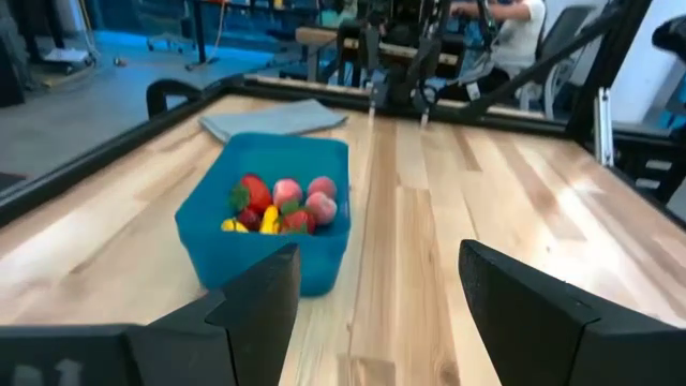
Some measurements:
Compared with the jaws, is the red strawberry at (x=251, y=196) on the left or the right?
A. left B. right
A.
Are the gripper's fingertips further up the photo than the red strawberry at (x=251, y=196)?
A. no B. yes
A.
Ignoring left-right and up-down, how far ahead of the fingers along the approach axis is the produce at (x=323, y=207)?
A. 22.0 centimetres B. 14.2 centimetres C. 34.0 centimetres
A.
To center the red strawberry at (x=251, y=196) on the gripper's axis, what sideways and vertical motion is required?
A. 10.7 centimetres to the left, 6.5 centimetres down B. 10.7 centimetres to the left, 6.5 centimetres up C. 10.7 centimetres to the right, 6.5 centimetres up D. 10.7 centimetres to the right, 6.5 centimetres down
A.
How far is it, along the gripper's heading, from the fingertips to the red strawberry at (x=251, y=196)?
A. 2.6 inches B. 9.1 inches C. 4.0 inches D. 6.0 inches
B.
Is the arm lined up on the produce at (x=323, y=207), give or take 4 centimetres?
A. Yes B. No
B.
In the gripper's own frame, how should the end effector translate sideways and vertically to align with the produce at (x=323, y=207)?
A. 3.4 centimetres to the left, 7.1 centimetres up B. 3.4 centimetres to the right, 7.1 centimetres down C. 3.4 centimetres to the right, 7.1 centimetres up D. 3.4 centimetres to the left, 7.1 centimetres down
D.
